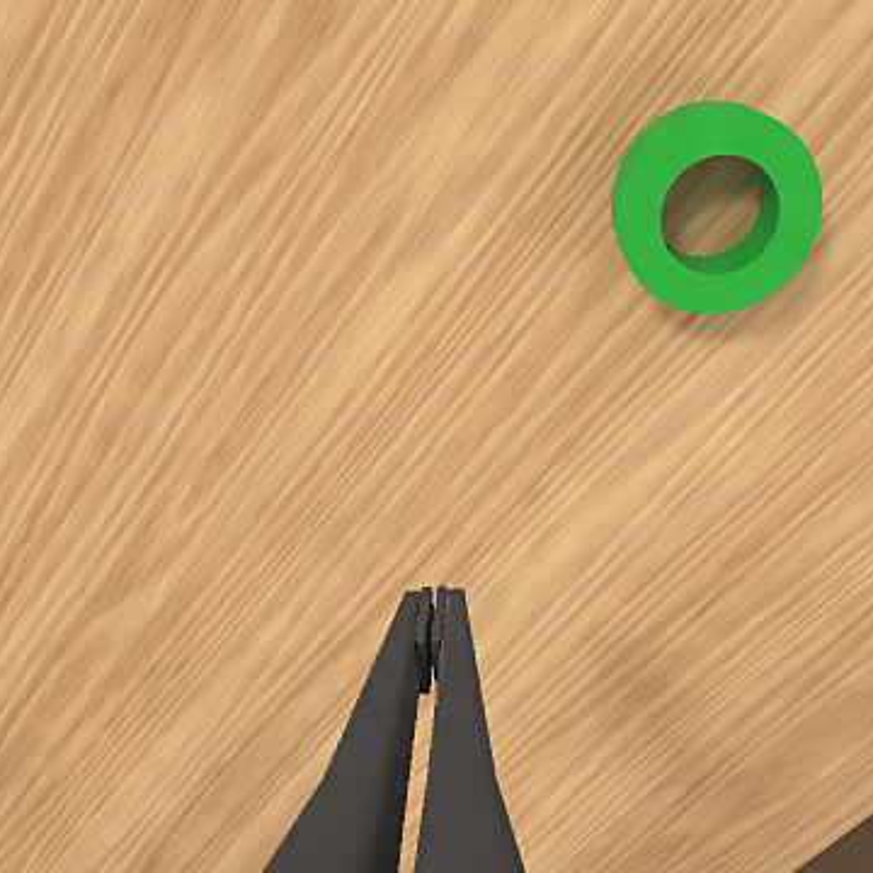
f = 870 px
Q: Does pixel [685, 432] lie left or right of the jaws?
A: Right
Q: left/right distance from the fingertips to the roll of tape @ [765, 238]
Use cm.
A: Right: 8.7cm
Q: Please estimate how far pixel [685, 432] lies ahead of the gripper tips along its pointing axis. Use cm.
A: 10.5cm
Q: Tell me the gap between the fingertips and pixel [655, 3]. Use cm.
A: 16.4cm
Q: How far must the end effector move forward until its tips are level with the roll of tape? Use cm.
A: 8.8cm
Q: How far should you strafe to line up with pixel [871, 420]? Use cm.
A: Right: 13.4cm
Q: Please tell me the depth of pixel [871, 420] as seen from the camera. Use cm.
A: 28.2cm
